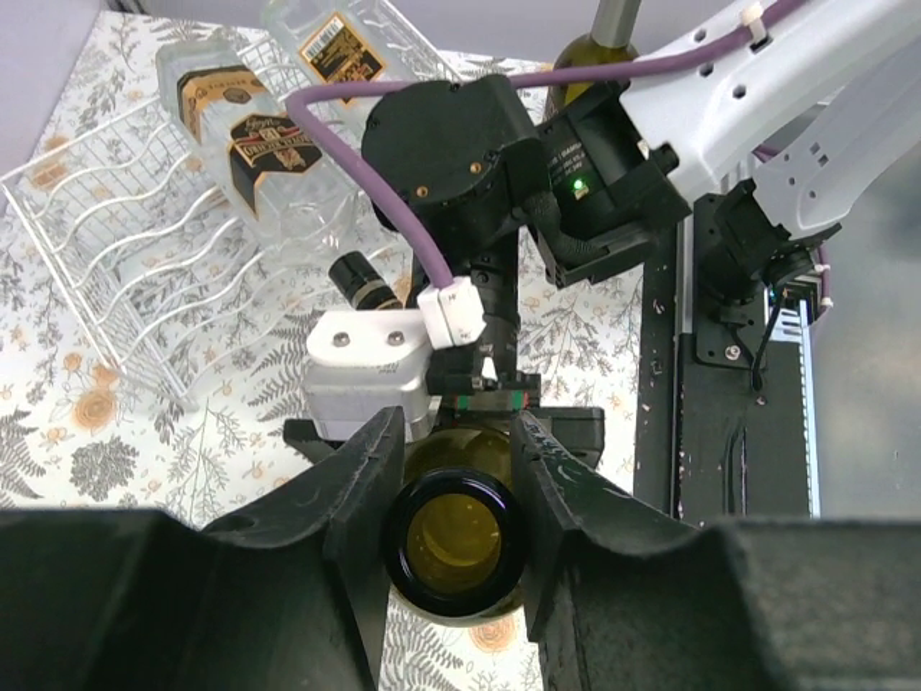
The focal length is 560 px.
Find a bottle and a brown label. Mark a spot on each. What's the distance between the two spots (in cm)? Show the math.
Bottle: pixel (292, 195), depth ≈ 38.5 cm
Brown label: pixel (235, 85), depth ≈ 42.4 cm
Gap in the image plane ≈ 11.0 cm
Depth gap = 42.4 - 38.5 = 3.9 cm
Straight-line distance = √(gap in the image plane² + depth gap²) = √(11.0² + 3.9²) = 11.7 cm
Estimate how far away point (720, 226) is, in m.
0.501
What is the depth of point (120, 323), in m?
0.566
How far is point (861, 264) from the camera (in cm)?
60.2
